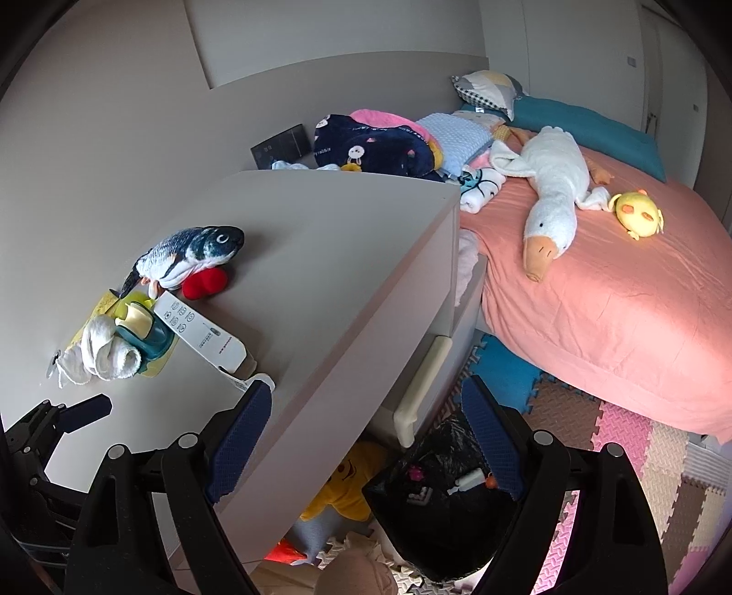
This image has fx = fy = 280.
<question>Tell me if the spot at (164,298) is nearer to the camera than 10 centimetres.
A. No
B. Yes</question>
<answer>A.</answer>
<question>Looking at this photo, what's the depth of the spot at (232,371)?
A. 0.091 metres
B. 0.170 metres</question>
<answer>B.</answer>
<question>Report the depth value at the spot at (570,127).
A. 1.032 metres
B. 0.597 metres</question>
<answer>A.</answer>
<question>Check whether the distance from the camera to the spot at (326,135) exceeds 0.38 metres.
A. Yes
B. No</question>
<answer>A.</answer>
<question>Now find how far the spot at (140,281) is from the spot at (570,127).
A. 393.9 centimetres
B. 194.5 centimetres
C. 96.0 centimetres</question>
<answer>B.</answer>
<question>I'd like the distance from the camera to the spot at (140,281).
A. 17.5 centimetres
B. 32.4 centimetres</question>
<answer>B.</answer>
